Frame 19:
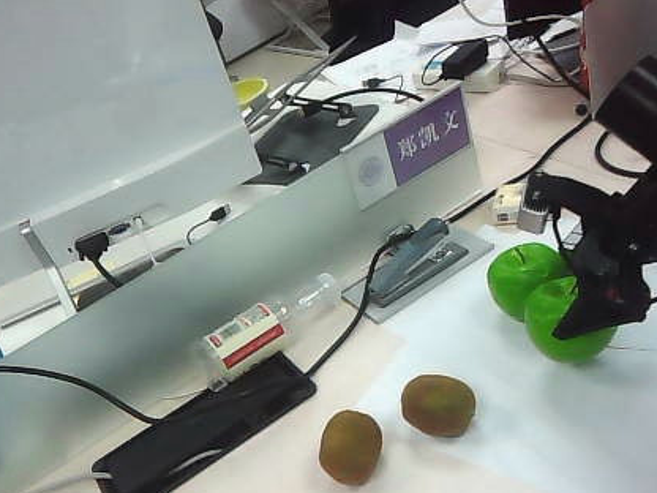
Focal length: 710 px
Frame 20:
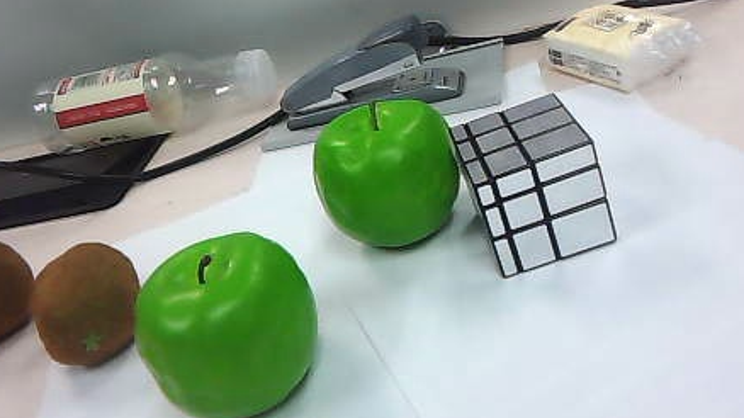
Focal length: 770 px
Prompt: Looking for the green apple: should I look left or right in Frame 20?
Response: Left

